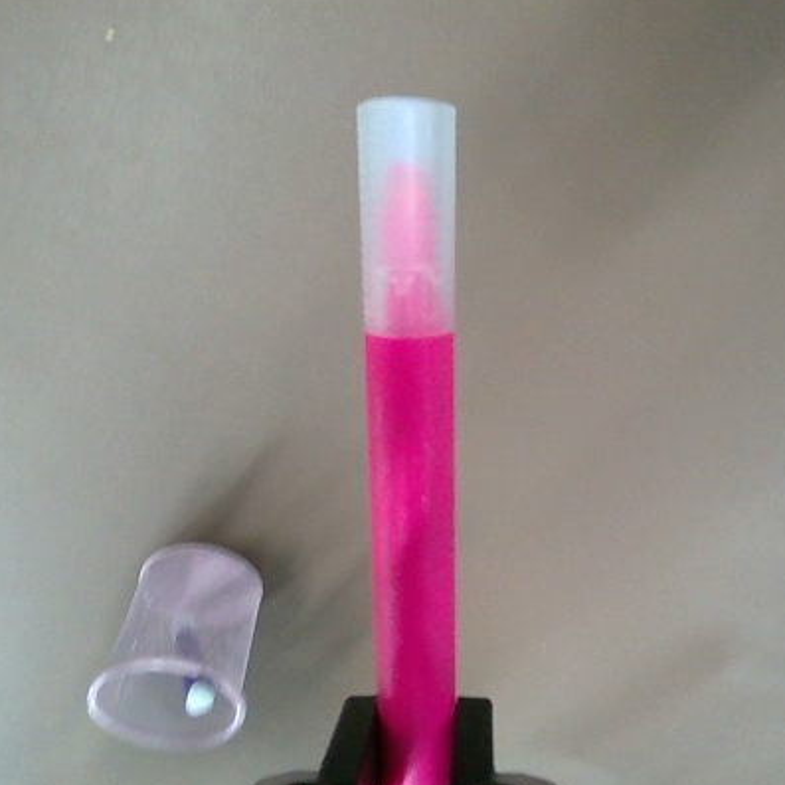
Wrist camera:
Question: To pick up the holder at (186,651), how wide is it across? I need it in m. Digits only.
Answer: 0.08

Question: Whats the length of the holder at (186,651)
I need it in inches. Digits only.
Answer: 5

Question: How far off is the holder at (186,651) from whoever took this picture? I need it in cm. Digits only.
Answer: 44

